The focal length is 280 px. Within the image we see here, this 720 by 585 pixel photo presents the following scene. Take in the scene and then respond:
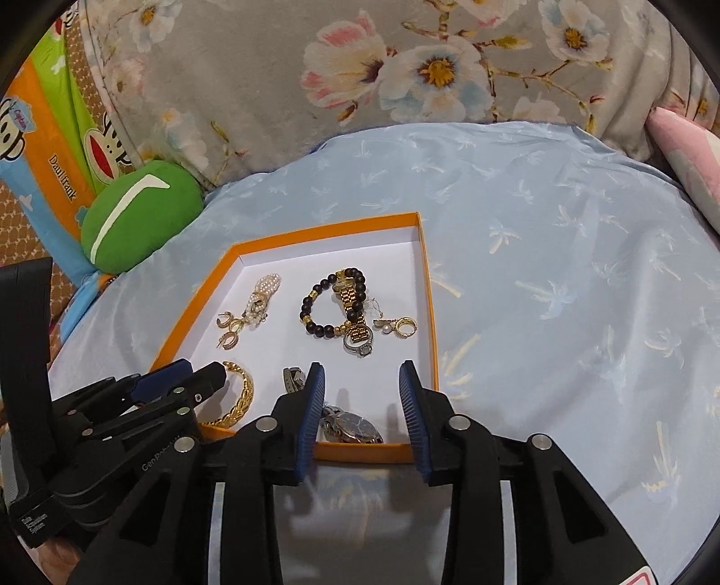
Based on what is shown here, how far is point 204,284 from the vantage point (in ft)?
0.806

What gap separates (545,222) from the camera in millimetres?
243

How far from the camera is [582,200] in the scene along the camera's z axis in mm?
250

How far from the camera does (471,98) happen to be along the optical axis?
40.6 cm

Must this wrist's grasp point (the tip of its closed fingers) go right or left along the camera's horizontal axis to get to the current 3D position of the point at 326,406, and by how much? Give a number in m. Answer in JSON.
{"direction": "left", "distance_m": 0.022}

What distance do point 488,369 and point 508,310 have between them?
5.3cm

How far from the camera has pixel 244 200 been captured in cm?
48.0

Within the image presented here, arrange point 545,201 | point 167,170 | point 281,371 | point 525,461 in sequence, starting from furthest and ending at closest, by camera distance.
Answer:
1. point 167,170
2. point 545,201
3. point 281,371
4. point 525,461

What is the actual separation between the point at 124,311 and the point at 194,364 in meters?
0.267

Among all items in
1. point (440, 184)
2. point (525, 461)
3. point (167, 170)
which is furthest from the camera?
point (167, 170)

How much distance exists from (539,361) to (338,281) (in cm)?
16.6

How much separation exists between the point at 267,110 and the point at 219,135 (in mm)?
137

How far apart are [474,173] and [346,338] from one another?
320 mm

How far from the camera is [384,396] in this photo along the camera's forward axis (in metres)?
0.157

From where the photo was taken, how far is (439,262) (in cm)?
23.9

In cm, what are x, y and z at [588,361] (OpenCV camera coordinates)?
(14.0, 3.6, 12.7)

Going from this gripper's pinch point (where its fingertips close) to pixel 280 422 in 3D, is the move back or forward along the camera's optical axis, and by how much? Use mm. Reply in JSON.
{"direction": "back", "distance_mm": 49}

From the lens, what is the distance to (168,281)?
356 millimetres

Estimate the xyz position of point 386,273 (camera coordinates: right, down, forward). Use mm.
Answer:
(22, -25, 241)

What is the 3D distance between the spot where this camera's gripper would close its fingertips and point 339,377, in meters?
0.049

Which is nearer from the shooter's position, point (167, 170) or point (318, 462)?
point (318, 462)

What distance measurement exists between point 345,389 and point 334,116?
53.9 centimetres

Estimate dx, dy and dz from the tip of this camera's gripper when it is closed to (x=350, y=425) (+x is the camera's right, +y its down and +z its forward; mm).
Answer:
(-7, 30, 12)

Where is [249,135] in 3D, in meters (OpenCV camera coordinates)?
(-0.249, -0.373, 0.505)

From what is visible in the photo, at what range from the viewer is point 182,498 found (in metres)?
0.044

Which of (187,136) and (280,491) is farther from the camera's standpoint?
(187,136)

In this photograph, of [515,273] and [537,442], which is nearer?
[537,442]
